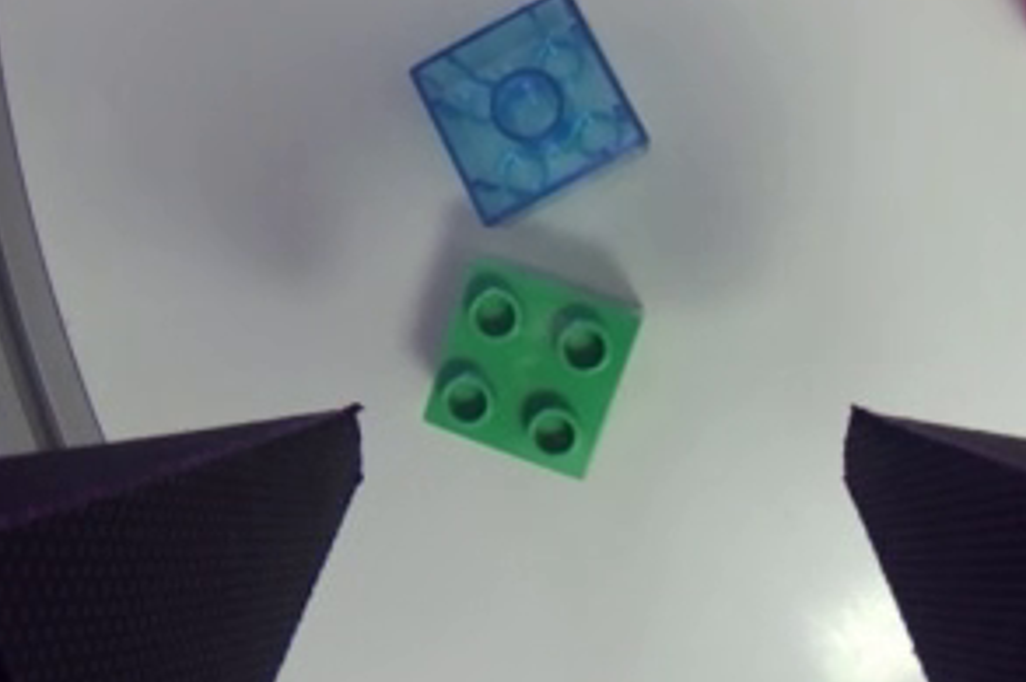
**Across, is the blue brick seen at (523, 96) bigger than 60 mm? True or false?**
false

**How wide is the green brick seen at (541, 341) from the gripper's point of view?**
31 mm

**How far back from the lens is the blue brick seen at (523, 96)?**
136 mm

